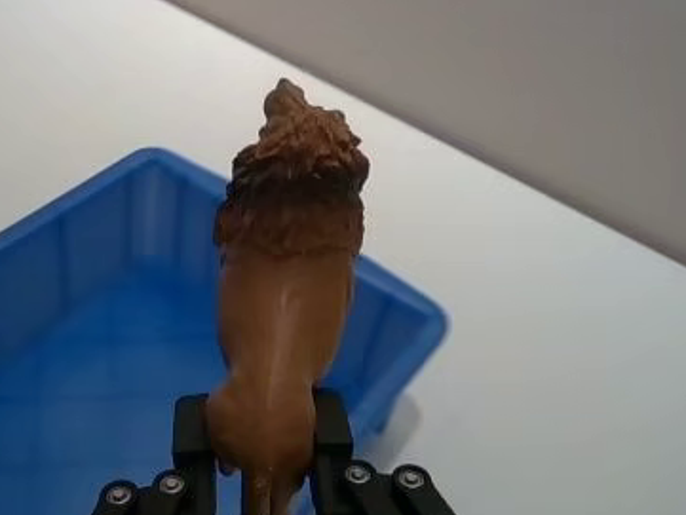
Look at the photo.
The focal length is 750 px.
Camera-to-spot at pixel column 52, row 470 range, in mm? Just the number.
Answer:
310
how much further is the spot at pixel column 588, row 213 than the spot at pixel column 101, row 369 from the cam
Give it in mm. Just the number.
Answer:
202
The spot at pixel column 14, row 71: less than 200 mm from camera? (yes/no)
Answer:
No
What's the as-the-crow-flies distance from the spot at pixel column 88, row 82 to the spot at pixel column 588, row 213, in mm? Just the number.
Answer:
375
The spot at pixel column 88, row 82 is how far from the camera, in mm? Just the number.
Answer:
540
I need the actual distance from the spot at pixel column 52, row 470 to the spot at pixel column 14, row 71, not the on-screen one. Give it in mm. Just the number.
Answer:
343
